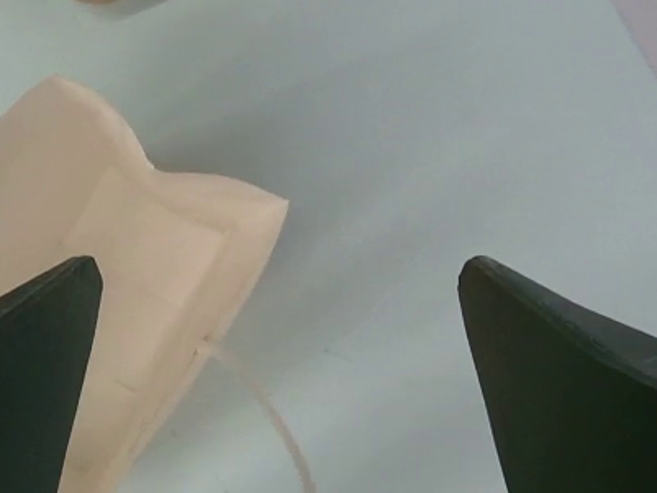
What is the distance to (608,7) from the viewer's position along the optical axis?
605mm

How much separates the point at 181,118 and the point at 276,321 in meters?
0.181

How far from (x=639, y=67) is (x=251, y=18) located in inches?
14.49

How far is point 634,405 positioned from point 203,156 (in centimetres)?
46.0

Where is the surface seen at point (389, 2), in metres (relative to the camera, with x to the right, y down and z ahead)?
(0.053, -0.214, 0.552)

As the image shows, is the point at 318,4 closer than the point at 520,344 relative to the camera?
No

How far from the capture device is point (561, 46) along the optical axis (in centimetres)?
59.0

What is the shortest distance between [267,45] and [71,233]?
0.321 meters

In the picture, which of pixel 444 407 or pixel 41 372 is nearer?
pixel 41 372

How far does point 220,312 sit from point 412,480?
348mm

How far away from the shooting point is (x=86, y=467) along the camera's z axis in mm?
249

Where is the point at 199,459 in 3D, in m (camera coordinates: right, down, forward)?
(-0.101, 0.164, 0.502)

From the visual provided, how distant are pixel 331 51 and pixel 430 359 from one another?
272 millimetres

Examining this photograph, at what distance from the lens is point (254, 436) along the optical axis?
51.2 cm

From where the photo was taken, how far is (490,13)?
57.5 centimetres

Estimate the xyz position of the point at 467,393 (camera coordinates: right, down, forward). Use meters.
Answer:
(0.115, 0.122, 0.555)

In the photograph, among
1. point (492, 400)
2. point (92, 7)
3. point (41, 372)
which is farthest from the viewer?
point (92, 7)

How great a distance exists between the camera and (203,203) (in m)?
0.251

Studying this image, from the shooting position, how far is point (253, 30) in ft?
1.715

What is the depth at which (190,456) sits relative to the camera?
1.640ft

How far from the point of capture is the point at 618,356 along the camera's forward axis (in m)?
0.091

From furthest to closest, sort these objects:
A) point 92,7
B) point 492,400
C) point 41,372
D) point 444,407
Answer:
point 444,407
point 92,7
point 492,400
point 41,372

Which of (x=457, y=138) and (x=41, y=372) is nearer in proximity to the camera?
(x=41, y=372)
